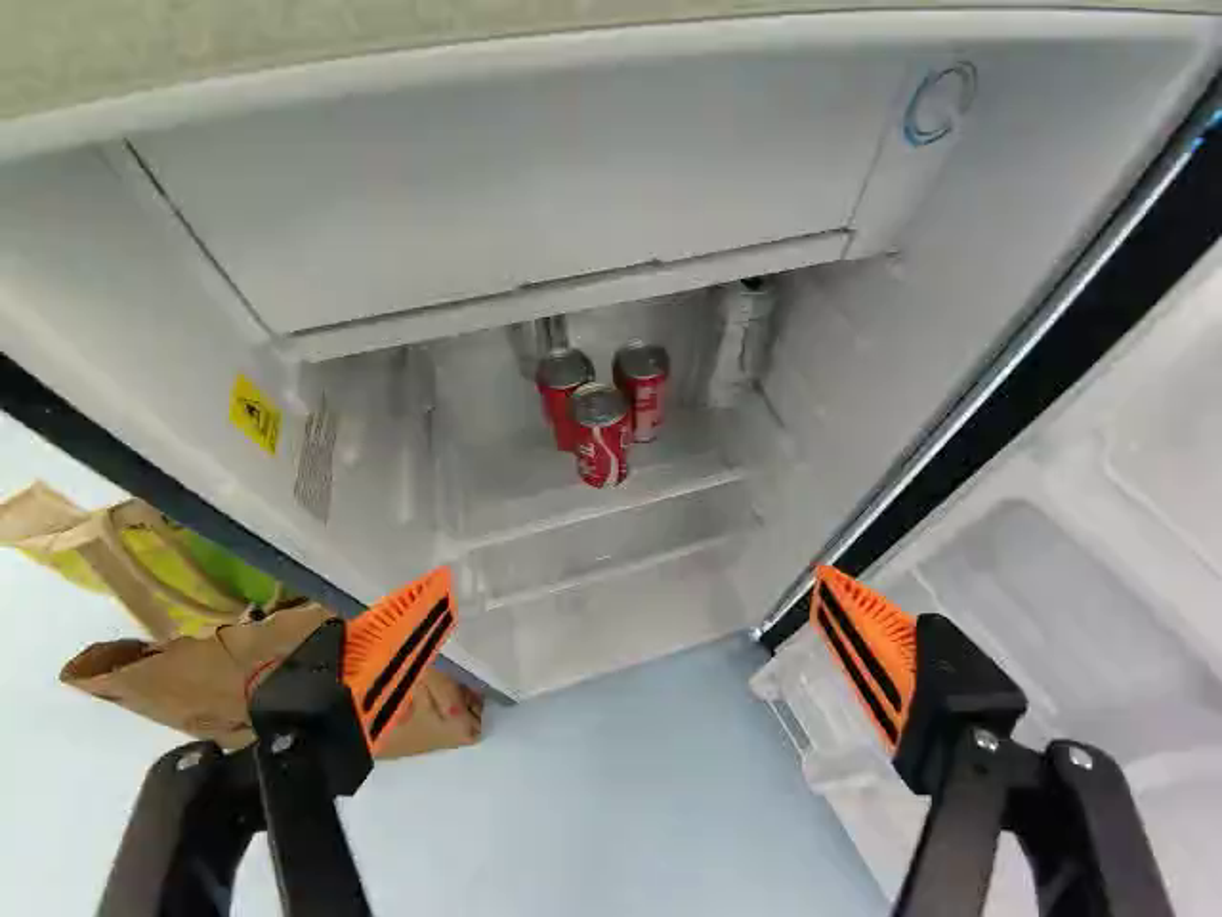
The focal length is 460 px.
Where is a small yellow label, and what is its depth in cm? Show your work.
Location: (256, 411)
Edges: (232, 391), (279, 439)
Apparent size = √((279 - 232)² + (439 - 391)²) = 67 px
Real size ≈ 3.1 cm
Distance = focal length × real size / apparent size = 460 × 3.1 / 67 = 21.3 cm
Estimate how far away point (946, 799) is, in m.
0.091
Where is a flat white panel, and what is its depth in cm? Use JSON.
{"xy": [518, 190], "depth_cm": 20.3}
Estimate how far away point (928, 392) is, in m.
0.318
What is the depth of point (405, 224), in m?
0.200
